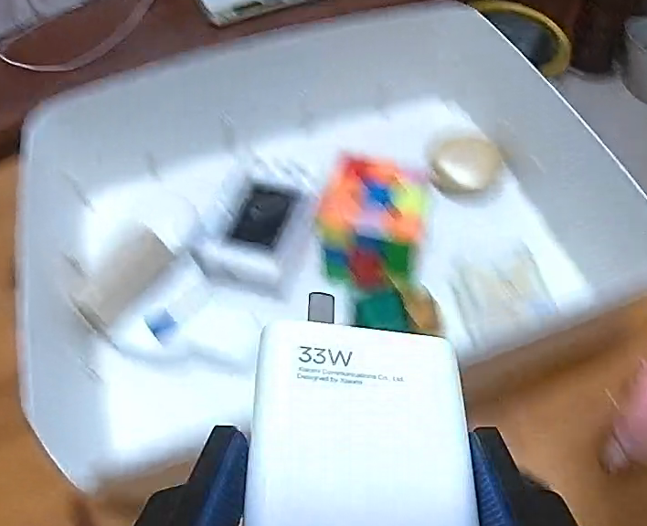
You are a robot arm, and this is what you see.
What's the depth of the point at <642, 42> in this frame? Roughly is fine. around 135 cm
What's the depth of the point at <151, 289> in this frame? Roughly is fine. around 31 cm
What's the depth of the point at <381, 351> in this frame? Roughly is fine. around 11 cm
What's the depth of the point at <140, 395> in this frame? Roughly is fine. around 29 cm
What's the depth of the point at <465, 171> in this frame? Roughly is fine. around 36 cm
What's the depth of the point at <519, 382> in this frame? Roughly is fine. around 29 cm
